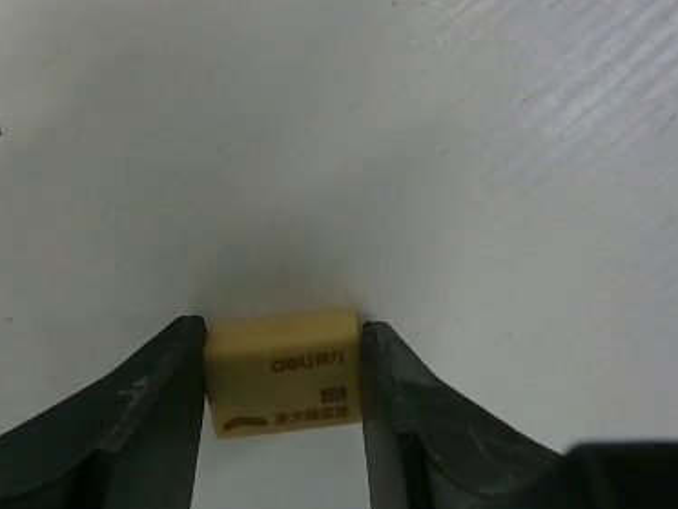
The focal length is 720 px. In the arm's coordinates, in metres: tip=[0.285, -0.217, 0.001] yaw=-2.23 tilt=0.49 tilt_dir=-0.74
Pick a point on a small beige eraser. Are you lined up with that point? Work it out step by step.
Small beige eraser: at (283, 387)
Going straight down, the gripper lands at: (281, 332)
Gap right in the image ≈ 0.001 m
Gap up in the image ≈ -0.007 m
Image right, in the arm's axes = (cos(yaw), sin(yaw)) = (cos(-2.23), sin(-2.23)) = (-0.612, -0.790)
Image up, in the arm's axes = (-sin(yaw), cos(yaw)) = (0.790, -0.612)
Move = gap right × image right + gap up × image up = 0.001 × (-0.612, -0.790) + (-0.007) × (0.790, -0.612) = (-0.006, 0.003) m
Goal = tip + move = (0.285, -0.217) + (-0.006, 0.003) = (0.279, -0.214) m
Length of the move = √((-0.006)² + 0.003²) = 0.007 m
Lined up (within 0.02 m)? 0.007 < 0.02, so yes
